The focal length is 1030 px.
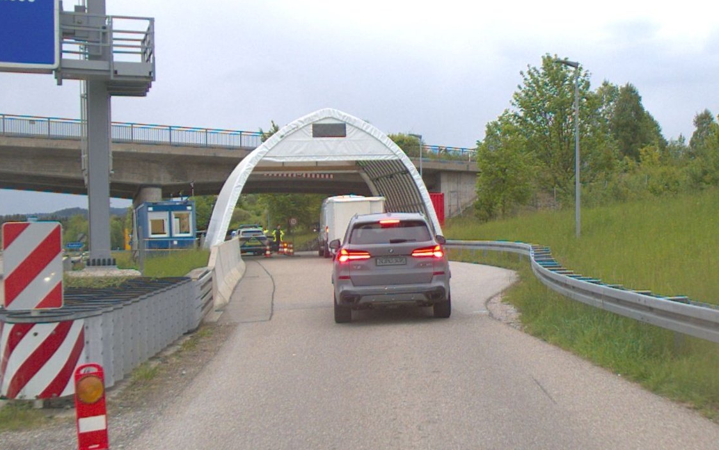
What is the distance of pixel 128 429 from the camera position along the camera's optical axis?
30.0 ft

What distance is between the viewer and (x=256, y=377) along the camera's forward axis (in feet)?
39.1

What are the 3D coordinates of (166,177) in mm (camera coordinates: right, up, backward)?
(-12131, 2841, -66379)

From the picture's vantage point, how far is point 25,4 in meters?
22.7

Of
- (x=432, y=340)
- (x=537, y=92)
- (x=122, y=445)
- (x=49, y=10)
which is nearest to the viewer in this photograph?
(x=122, y=445)

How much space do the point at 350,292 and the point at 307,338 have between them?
42.6 inches

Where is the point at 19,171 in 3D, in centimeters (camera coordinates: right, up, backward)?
(-1943, 290, -6079)

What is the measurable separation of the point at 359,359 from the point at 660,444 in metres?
6.20

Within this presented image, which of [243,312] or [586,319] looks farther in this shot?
[243,312]

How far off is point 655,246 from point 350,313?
351 inches

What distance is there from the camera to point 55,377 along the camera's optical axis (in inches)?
380

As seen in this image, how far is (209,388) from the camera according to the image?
11.3m

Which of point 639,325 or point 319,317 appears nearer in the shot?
point 639,325

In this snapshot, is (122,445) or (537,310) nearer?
(122,445)

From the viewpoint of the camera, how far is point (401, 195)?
5494cm

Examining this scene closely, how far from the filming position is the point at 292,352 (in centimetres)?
1406

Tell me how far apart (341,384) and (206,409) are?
1.73 m

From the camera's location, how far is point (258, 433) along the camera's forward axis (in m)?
8.59

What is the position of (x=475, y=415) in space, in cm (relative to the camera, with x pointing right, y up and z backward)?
(98, -153, -865)

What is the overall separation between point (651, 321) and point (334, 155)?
38.6m

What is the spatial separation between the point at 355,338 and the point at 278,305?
725 centimetres

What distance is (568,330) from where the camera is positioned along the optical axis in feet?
44.8

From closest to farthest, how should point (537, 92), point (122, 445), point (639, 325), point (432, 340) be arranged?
point (122, 445), point (639, 325), point (432, 340), point (537, 92)
